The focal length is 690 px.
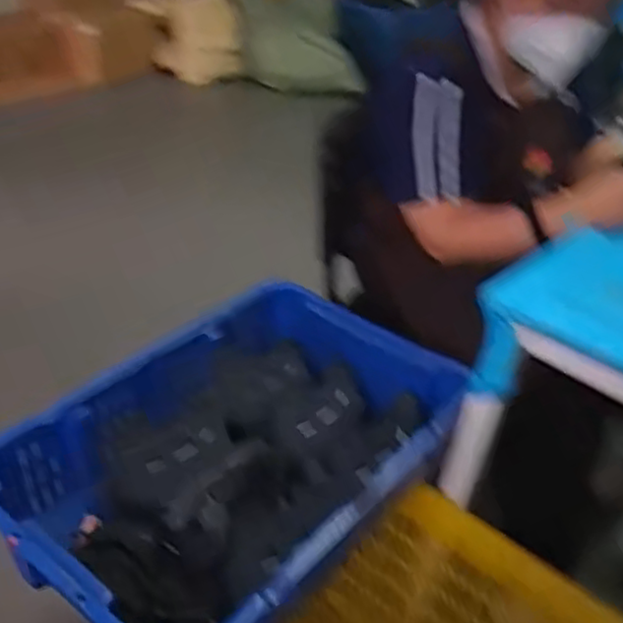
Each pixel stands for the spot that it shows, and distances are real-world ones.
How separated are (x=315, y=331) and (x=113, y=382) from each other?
0.36m

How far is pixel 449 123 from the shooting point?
119.0 cm

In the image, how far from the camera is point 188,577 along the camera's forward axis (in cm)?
87.8

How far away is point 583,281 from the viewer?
98.2cm

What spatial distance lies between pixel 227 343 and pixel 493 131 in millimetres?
590

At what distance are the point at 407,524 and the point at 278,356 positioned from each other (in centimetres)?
37.0

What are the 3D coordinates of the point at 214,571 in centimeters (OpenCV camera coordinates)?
(-12.7, 34.0, 88.2)

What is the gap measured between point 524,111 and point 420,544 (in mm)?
760

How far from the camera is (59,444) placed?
1.00 metres

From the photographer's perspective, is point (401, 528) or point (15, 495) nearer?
point (15, 495)

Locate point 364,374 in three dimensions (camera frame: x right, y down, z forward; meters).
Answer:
(0.088, 0.107, 1.170)

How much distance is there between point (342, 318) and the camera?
4.006ft

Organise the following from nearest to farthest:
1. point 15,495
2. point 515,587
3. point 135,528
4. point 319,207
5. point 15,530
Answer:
point 15,530
point 15,495
point 135,528
point 515,587
point 319,207

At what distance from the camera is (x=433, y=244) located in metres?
1.19

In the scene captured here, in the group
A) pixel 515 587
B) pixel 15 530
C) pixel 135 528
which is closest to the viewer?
pixel 15 530

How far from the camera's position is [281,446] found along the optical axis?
107.6cm

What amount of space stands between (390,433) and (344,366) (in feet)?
0.47

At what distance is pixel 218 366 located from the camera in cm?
111.6

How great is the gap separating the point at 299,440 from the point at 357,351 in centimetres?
19.2

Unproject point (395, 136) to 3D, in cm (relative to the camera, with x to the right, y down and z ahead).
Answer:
(15.1, -31.9, 131.0)

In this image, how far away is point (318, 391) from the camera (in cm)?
116.0

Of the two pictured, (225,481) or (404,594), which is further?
(404,594)

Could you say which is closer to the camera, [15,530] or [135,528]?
[15,530]
